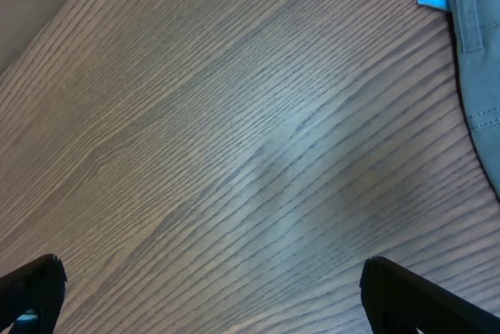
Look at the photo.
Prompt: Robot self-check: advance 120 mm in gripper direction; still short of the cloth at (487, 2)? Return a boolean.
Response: True

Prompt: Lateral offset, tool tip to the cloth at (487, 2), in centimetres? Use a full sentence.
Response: Measured left/right from the fingertips, the cloth at (487, 2) sits 18.1 cm to the right.

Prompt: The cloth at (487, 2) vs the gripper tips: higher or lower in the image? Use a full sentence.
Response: The cloth at (487, 2) is higher in the image.

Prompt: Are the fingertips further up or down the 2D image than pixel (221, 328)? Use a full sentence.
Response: The fingertips are further up in the 2D image.

